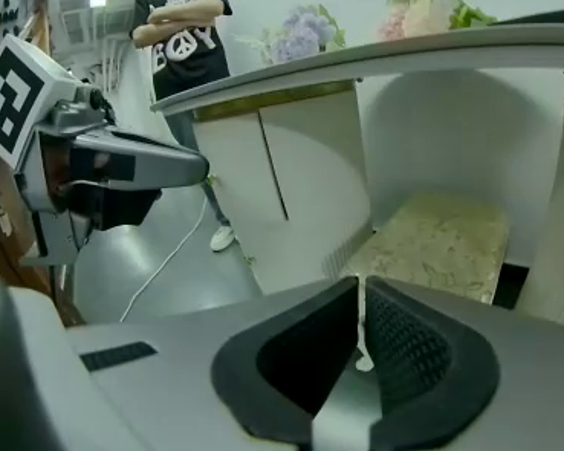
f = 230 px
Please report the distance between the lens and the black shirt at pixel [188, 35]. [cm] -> 82.6 centimeters.
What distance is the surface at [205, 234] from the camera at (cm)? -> 158.4 centimeters.
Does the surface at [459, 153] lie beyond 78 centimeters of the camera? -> No.
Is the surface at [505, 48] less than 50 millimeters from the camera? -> No.
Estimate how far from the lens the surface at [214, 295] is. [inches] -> 44.1 inches.
